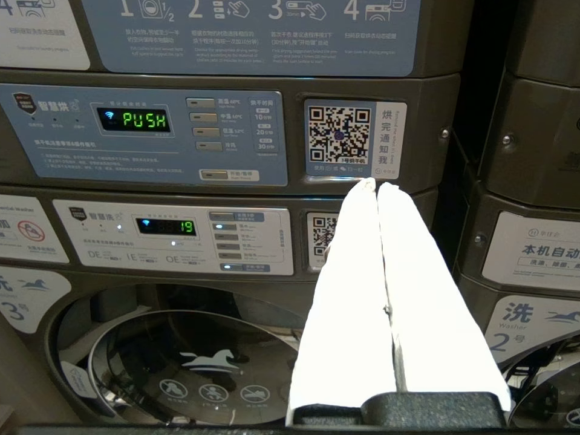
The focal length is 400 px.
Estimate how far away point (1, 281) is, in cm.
57.7
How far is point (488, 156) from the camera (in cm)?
44.1
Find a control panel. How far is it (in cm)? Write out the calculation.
Location: (140, 137)
Edge pixels: (15, 131), (284, 139)
Size in pixels = sqrt((284 - 15)^2 + (139 - 131)^2) = 269 px
Actual size: about 28.0 cm
Depth = focal length * actual size / size in pixels = 400 * 28.0 / 269 = 41.6 cm
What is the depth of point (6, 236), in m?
0.51
